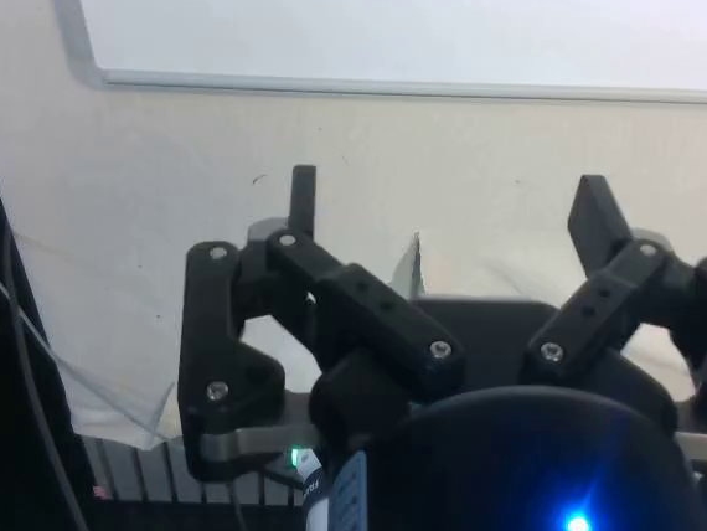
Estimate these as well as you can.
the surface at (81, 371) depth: 820 millimetres
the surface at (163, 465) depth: 960 millimetres
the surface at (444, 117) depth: 589 millimetres
